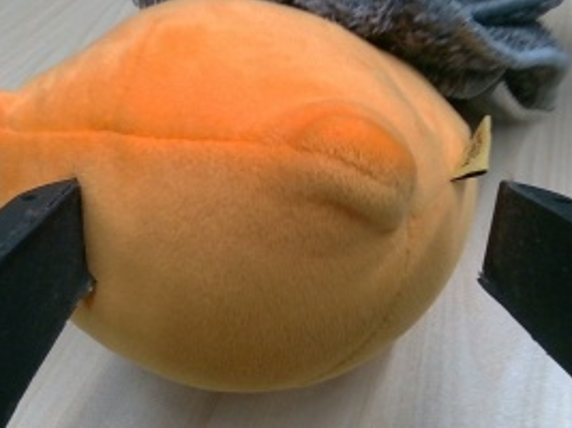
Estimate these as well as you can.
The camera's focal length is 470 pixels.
For the plush at 219,204, the width is 94 mm.
Comparing how far the plush at 219,204 and the small tan tag at 472,150 are from the camera, the farther is the small tan tag.
